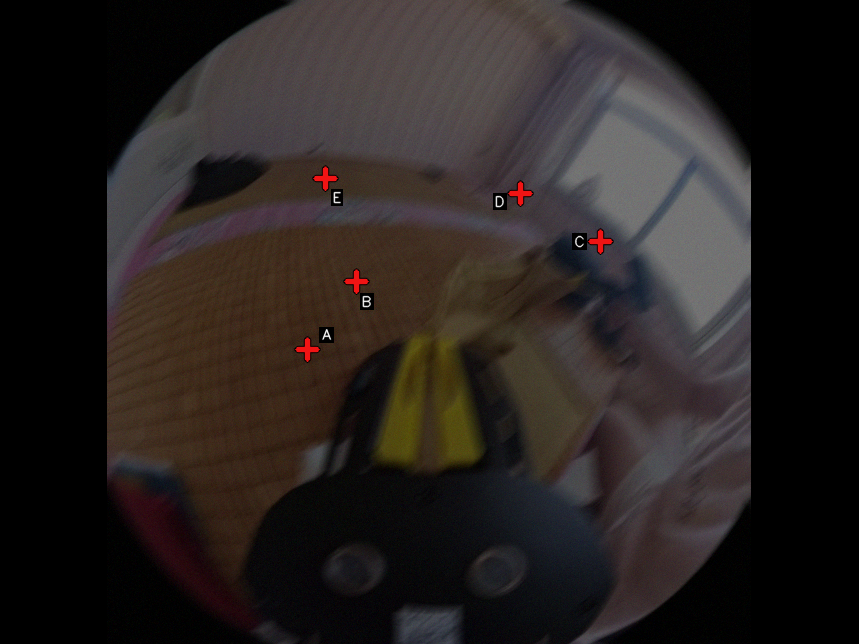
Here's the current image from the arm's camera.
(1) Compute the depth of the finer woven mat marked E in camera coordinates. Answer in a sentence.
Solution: The depth of the finer woven mat marked E is 0.761m.
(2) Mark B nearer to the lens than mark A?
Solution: No.
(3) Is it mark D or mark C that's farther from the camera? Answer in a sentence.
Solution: Of mark D and mark C, the one with the larger depth is mark D.
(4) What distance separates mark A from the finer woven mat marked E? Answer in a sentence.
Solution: Mark A and the finer woven mat marked E are 0.919m apart.
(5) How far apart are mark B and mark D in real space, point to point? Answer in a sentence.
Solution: A string stretched from mark B to mark D would measure 1.932m.
